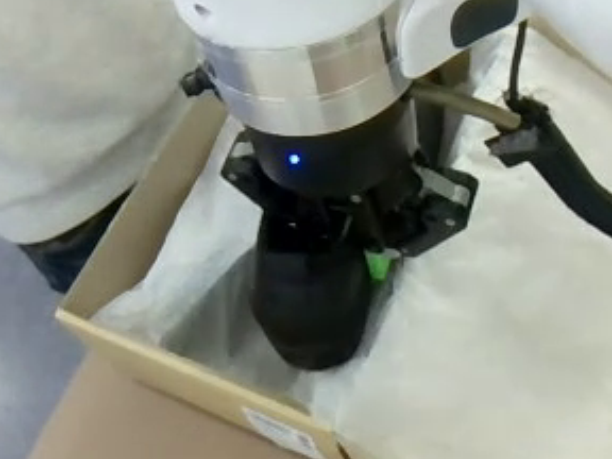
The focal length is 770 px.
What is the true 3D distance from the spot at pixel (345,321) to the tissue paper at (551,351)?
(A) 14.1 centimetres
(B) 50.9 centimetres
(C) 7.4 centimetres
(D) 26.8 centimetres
(A)
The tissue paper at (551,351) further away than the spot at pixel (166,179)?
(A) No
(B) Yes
(A)
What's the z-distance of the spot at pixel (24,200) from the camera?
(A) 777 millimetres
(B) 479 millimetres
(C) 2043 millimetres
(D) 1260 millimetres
(A)
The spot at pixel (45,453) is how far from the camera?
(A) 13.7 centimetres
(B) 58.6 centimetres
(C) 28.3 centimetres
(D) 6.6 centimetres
(B)
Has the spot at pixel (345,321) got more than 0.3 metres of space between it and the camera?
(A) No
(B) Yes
(B)
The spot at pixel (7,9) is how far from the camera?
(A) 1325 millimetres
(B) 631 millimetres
(B)
